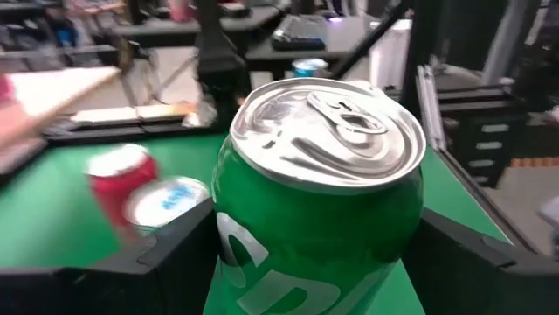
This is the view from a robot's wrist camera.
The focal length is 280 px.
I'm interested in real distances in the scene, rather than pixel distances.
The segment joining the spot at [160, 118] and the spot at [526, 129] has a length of 30.2 inches.
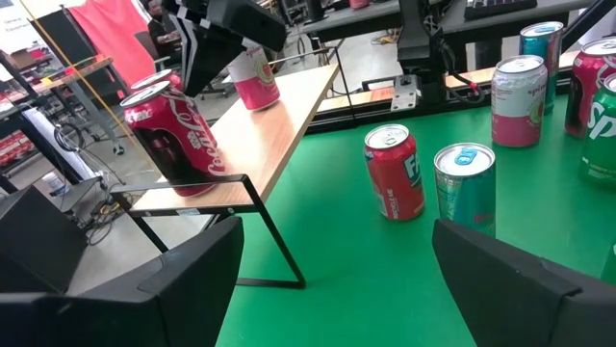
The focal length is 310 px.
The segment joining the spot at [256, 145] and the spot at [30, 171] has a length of 183.9 inches.
